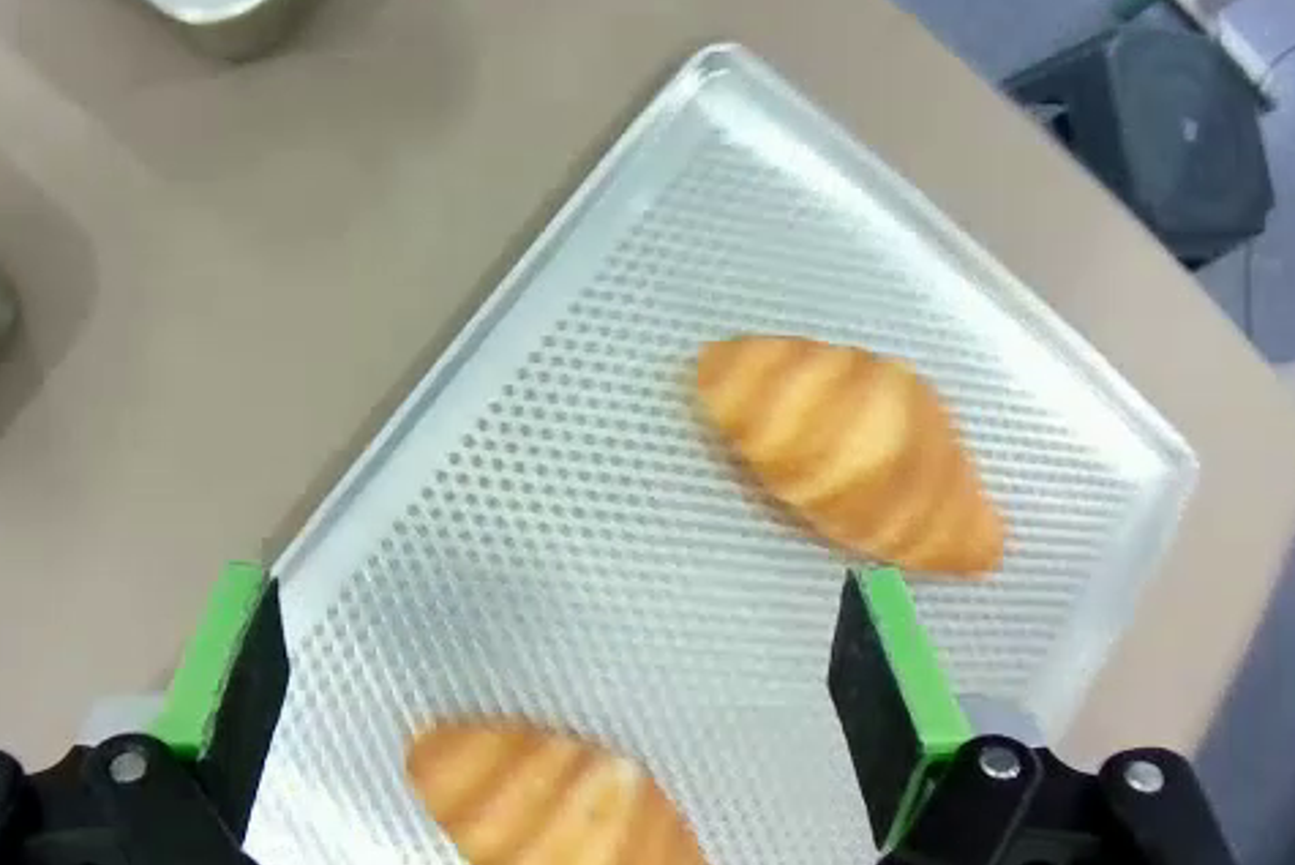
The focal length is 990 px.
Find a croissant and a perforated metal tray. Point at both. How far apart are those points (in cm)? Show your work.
Croissant: at (843, 432), depth ≈ 33.7 cm
Perforated metal tray: at (546, 549), depth ≈ 36.1 cm
Gap in the image plane ≈ 11.5 cm
Depth gap = 36.1 − 33.7 = 2.4 cm
Straight-line distance = √(gap in the image plane² + depth gap²) = √(11.5² + 2.4²) = 11.7 cm
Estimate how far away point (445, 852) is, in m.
0.332
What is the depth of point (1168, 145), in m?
0.999
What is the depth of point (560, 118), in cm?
39.4
